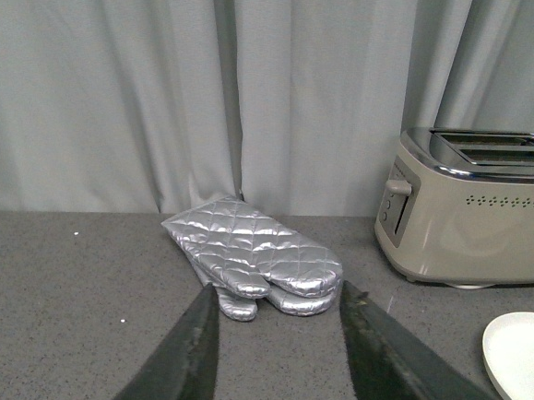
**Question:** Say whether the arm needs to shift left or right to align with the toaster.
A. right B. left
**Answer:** A

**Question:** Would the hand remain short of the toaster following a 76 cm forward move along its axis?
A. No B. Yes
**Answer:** A

